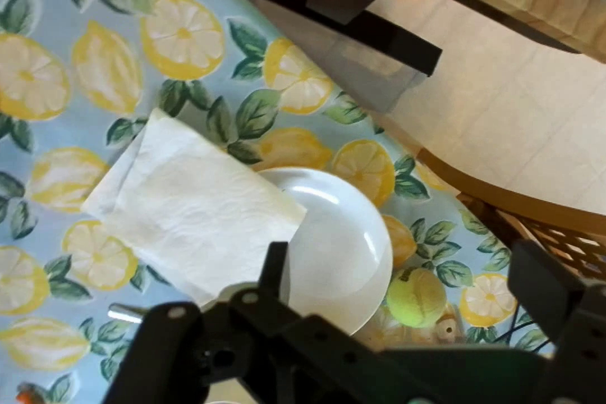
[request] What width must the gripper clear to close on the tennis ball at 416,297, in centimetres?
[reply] It's about 6.7 cm across.
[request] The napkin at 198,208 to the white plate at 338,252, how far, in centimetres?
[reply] ~15.8 cm
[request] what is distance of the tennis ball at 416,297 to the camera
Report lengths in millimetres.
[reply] About 446 mm.
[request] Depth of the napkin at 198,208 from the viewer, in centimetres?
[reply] The depth is 40.5 cm.
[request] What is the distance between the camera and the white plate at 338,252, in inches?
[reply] Somewhere near 18.1 in.
